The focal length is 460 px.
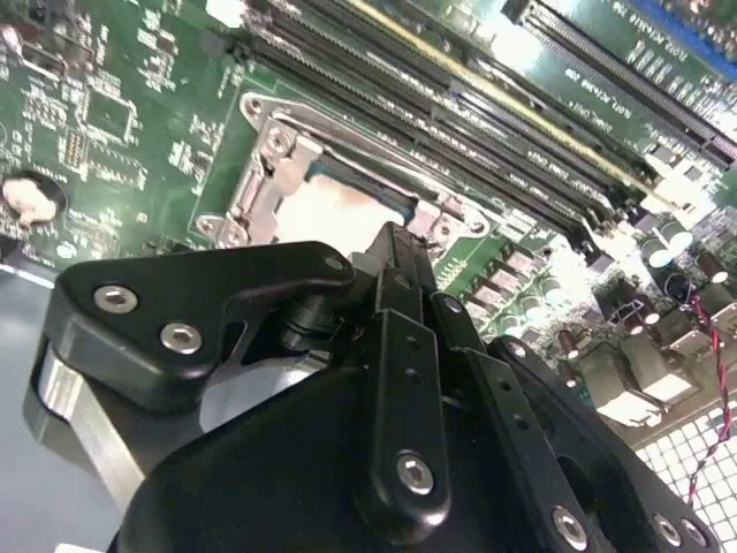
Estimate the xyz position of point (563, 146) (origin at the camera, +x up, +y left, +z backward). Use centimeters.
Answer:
(4.4, -6.9, -15.8)

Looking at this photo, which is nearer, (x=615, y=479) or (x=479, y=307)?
(x=615, y=479)

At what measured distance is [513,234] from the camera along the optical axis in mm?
184

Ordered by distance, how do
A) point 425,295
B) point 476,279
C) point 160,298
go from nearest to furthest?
point 160,298 → point 425,295 → point 476,279

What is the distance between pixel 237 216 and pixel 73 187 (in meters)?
0.069

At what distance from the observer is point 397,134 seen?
158 millimetres

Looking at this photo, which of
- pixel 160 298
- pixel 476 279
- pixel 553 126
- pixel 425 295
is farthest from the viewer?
pixel 476 279

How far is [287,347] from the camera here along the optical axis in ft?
0.349

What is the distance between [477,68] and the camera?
144 mm

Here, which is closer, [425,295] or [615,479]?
[615,479]

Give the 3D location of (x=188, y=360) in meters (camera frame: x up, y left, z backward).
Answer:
(-0.013, 0.026, -0.067)

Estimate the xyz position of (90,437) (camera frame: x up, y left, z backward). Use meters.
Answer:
(-0.025, 0.042, -0.069)

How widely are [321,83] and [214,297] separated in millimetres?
95

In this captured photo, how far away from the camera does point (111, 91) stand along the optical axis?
0.158 m

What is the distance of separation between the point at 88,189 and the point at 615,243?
0.205 m

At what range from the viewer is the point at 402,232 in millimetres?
155

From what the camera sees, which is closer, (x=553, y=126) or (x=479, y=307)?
(x=553, y=126)

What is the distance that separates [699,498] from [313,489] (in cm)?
18.8

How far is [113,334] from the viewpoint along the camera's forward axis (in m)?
0.065

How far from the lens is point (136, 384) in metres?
0.066

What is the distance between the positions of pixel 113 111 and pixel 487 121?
133 millimetres

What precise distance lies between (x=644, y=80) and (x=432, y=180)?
7.3 centimetres

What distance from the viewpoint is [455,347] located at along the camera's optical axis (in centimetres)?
10.6
